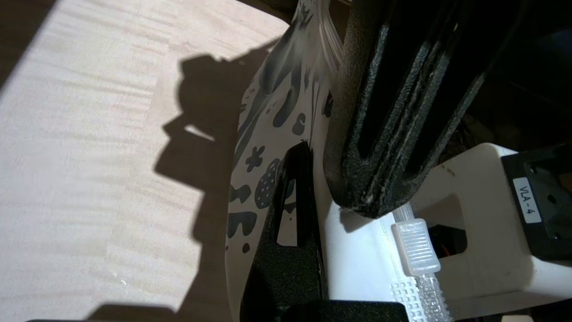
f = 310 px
1. Does the gap between the lens and the point at (x=182, y=48) exceed 5 in?
Yes
2. What's the camera depth reading for the point at (x=42, y=42) (inches)? Number only.
8.4
3. How much is the distance from the point at (x=182, y=48) to the point at (x=164, y=162) (inches)? Number only.
4.3
4. Do you think the point at (x=189, y=108) or the point at (x=112, y=180) is closer to the camera?
point at (x=112, y=180)
5. Where along the depth axis is the point at (x=164, y=162), counting from the camera (inches)? Number only.
8.5
6. what depth is the point at (x=38, y=75) at
(in inches) Number only.
8.0
7. 20 in — is the point at (x=153, y=100) closer than that to the camera?
Yes
